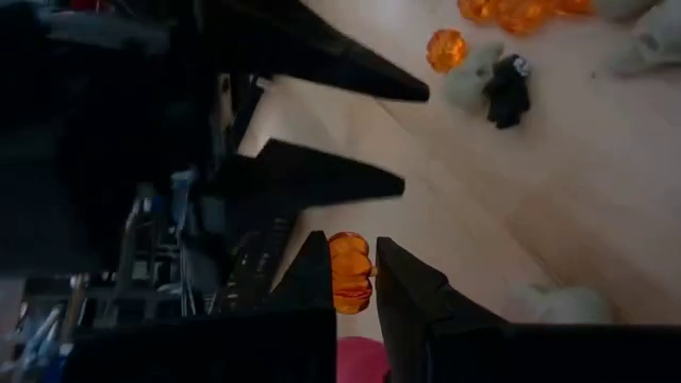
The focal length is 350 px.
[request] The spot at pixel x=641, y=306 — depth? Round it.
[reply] The depth is 0.11 m.
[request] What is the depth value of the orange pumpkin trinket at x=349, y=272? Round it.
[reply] The depth is 0.10 m.
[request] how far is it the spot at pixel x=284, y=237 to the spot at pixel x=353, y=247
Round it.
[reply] Roughly 0.21 m.
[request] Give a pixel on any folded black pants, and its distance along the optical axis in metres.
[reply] I can't spot any folded black pants.
